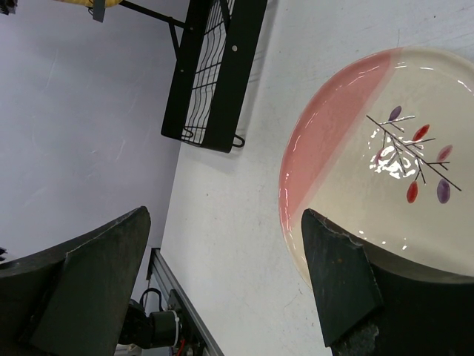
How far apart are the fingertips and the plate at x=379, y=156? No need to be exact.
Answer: I estimate 0.14 m.
